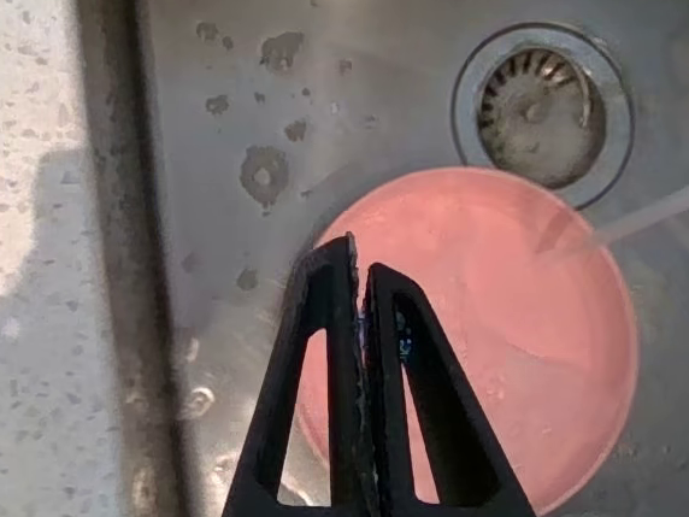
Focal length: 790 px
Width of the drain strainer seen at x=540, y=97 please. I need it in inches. 4.5 in.
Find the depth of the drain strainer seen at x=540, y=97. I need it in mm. 474 mm.
